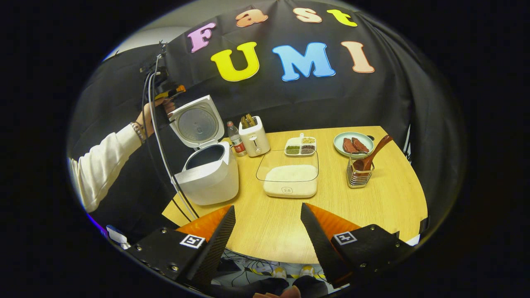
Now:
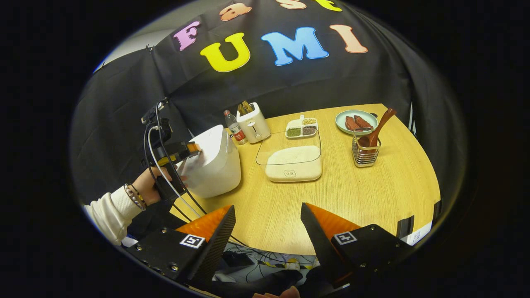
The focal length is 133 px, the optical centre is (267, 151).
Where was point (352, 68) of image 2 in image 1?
[356, 88]
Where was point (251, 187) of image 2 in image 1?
[248, 199]
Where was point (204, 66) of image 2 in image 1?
[213, 72]
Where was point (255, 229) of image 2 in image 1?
[249, 238]
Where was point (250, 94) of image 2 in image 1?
[254, 107]
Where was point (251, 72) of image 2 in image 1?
[258, 84]
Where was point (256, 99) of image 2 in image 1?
[259, 112]
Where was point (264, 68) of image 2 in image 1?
[271, 81]
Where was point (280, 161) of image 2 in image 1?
[278, 177]
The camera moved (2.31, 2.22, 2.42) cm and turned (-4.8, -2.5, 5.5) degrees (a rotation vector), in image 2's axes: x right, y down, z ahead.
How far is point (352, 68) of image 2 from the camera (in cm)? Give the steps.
Same point in image 1: (356, 88)
Lens distortion: too large to triangulate
Depth by eye: about 51.0 cm
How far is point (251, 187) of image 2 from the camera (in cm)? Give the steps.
Same point in image 1: (248, 199)
Lens distortion: too large to triangulate
Depth by eye: about 44.1 cm
